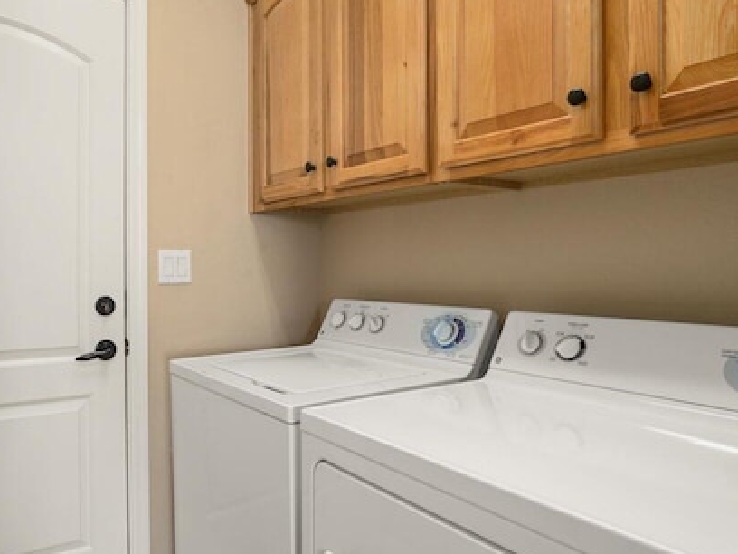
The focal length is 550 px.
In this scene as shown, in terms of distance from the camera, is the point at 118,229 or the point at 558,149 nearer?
the point at 558,149

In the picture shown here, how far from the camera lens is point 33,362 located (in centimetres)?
157

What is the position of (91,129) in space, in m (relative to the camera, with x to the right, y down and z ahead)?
(-0.91, -0.48, 1.67)

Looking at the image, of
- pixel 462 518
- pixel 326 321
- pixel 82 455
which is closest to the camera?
pixel 462 518

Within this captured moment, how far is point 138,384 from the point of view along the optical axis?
69.4 inches

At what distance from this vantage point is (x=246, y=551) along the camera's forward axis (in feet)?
4.05

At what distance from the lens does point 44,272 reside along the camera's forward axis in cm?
158

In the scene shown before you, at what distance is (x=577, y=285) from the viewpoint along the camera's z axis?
149 centimetres

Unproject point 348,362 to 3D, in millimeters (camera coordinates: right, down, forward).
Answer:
(-71, 260, 1668)

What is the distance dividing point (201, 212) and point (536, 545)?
1.57m

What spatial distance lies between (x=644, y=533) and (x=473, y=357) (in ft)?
2.88

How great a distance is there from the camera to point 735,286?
1251 millimetres

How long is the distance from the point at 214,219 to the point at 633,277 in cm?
133

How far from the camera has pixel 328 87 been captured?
65.0 inches

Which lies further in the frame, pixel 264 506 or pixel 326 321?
pixel 326 321

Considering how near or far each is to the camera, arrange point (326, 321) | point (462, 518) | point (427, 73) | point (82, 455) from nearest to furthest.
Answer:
point (462, 518) < point (427, 73) < point (82, 455) < point (326, 321)

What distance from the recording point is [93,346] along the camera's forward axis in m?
1.69

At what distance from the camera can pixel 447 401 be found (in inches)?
47.0

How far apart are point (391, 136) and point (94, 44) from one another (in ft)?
3.45

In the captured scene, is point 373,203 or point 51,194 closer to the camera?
point 51,194

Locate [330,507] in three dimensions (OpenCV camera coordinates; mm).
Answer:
(-75, 415, 991)

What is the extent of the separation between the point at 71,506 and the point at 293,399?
1.05 m

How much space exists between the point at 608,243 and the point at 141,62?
5.03 ft
